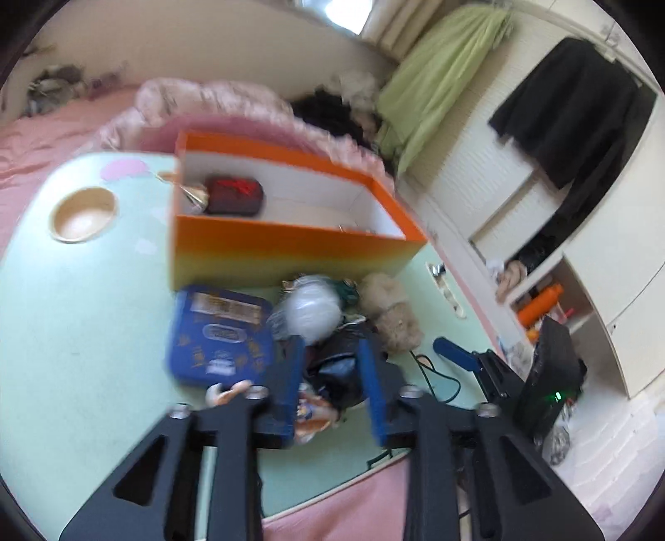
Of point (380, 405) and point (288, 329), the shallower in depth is point (380, 405).
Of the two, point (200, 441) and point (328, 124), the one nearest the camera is point (200, 441).
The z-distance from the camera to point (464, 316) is 14 in.
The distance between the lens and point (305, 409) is 5 in.
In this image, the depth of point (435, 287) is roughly 14 in.
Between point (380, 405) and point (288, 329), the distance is 4 in.
